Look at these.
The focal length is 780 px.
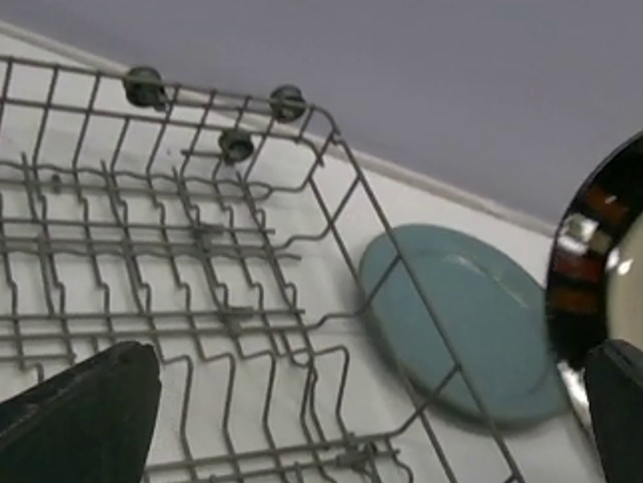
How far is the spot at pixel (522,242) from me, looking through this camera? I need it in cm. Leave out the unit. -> 82.5
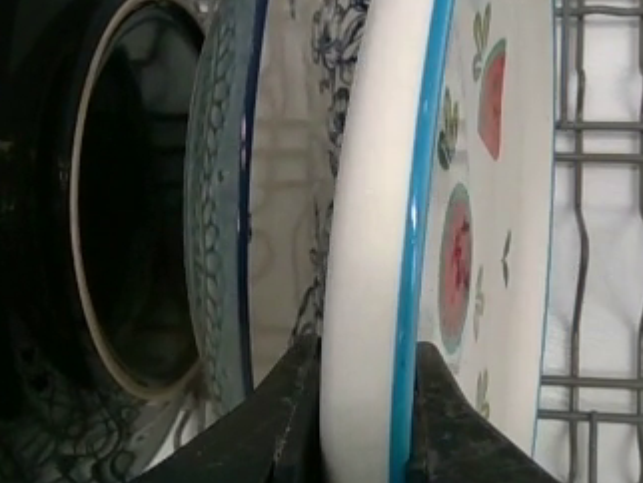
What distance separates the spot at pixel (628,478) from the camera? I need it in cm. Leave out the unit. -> 31.1
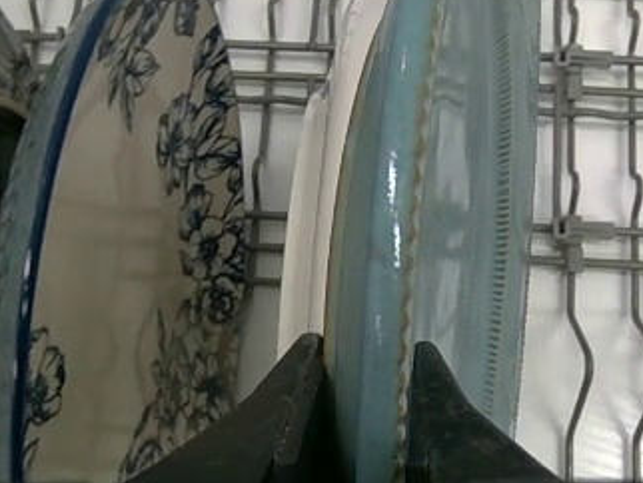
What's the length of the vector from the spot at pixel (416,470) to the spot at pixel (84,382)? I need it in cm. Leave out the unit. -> 14.6
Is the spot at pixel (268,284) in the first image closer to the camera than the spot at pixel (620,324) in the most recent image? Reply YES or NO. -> NO.
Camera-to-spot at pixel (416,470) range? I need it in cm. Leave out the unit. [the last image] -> 8.6
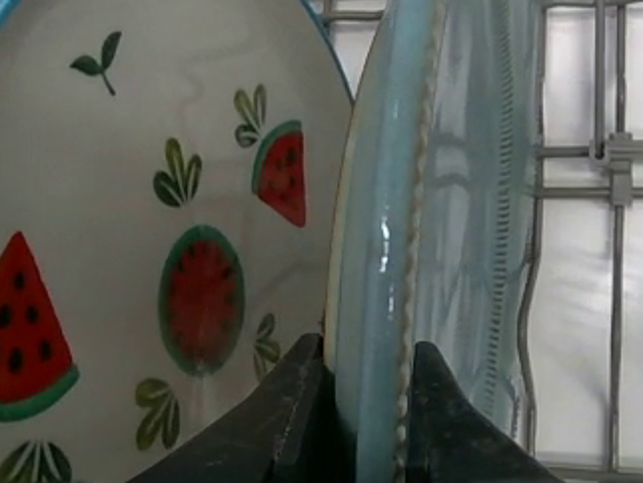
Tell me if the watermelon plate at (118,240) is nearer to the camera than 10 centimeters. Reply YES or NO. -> NO.
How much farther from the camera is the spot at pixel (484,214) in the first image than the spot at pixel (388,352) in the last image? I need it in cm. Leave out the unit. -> 73.4
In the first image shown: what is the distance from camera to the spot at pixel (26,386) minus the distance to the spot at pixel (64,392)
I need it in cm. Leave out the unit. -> 36.3
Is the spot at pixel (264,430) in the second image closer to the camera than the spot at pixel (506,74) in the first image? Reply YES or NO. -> YES.
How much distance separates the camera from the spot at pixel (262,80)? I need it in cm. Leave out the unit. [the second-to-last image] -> 37.6
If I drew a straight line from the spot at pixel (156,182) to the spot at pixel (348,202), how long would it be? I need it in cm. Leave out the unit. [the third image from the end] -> 16.3
